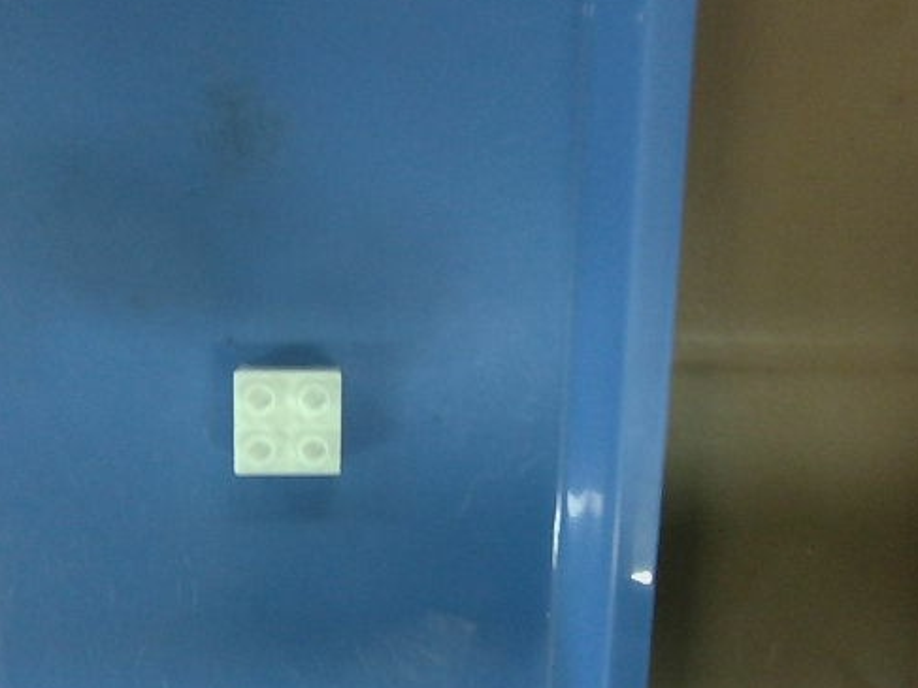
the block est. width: 3 centimeters
